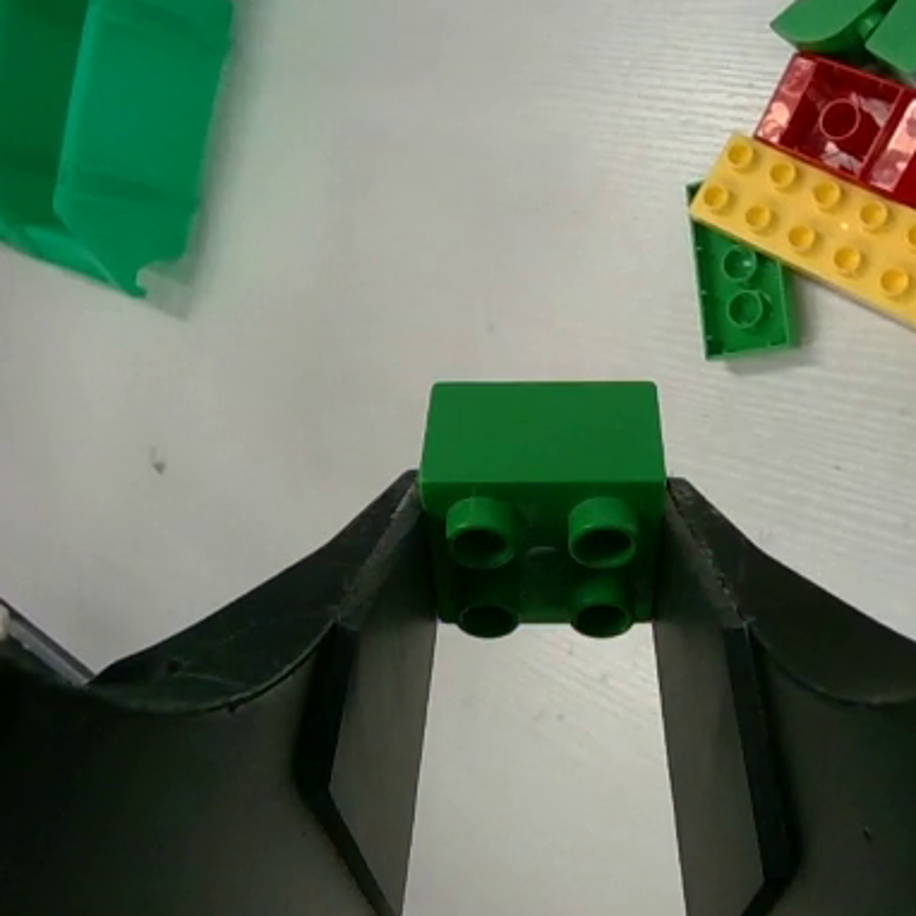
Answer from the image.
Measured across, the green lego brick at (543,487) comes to 3.2 cm.
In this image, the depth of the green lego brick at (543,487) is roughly 12.4 cm.
